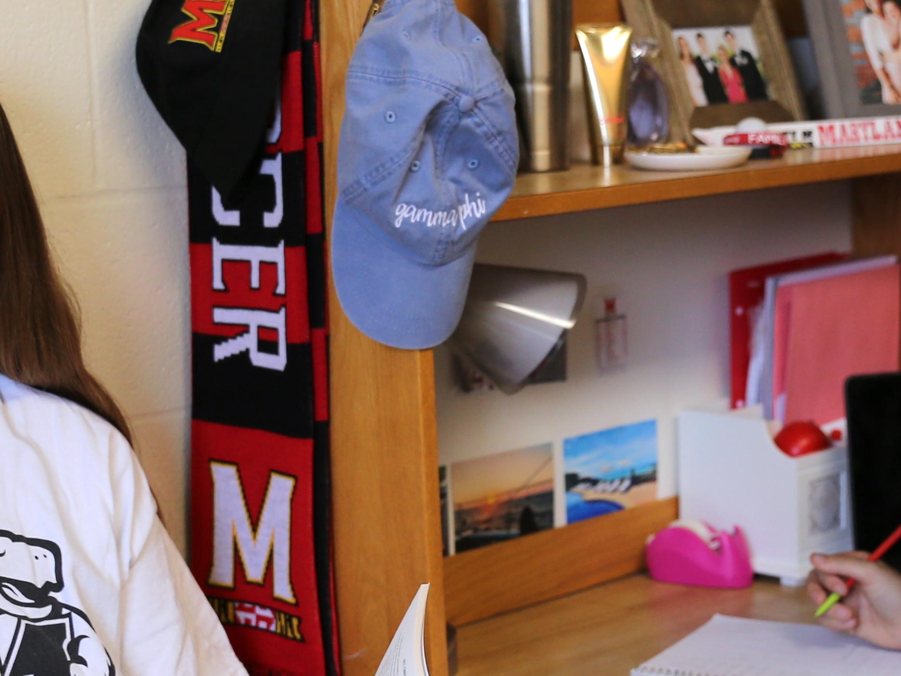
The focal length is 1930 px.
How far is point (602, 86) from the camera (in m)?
2.156
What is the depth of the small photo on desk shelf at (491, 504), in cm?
225.6
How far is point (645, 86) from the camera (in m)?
2.199
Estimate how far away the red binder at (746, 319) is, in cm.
250.6
